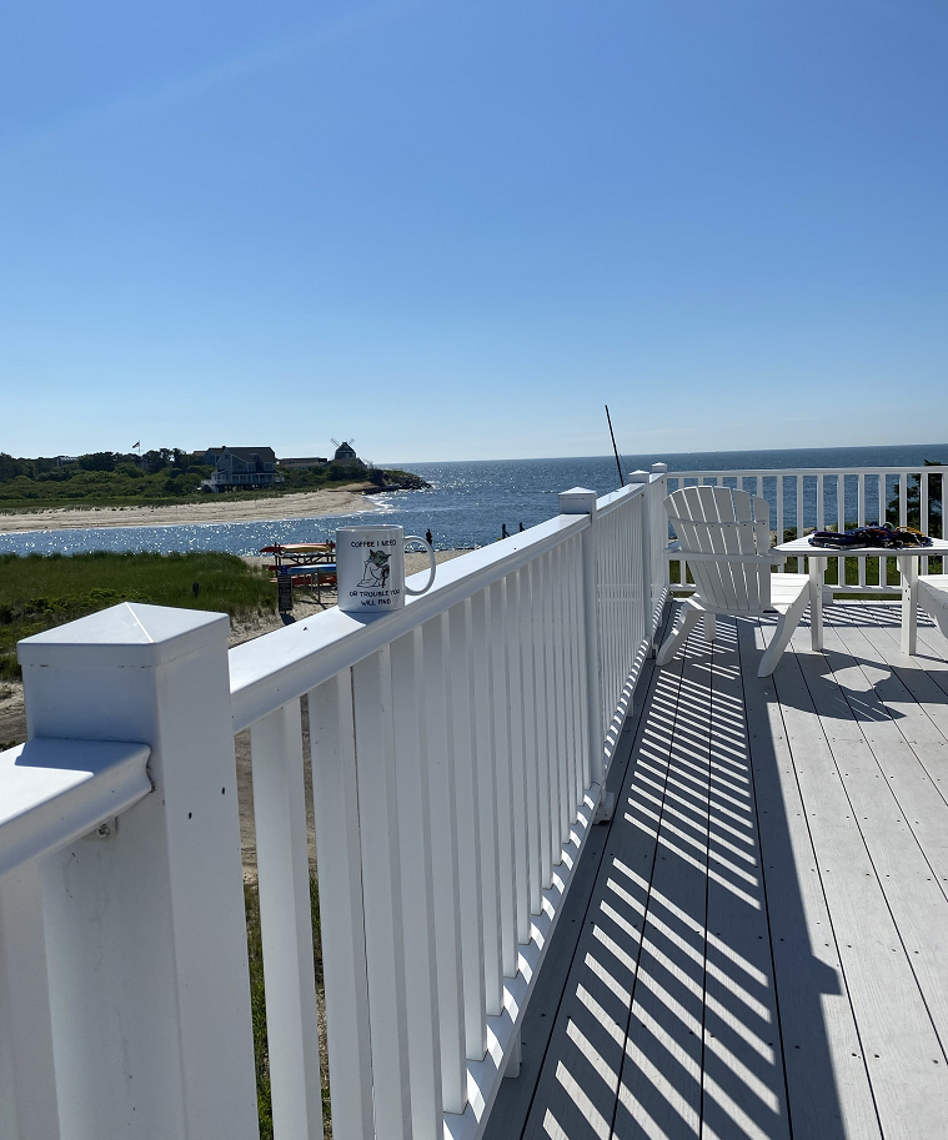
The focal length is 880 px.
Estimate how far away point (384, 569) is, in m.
1.07
